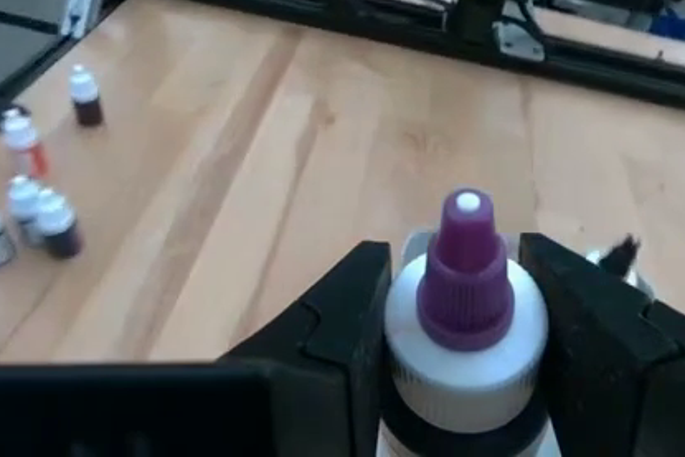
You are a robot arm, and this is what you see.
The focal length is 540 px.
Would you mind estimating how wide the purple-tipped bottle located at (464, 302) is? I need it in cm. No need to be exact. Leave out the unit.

1

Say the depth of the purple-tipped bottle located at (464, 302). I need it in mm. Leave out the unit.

75

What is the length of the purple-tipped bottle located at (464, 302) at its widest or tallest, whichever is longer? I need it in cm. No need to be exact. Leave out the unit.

2

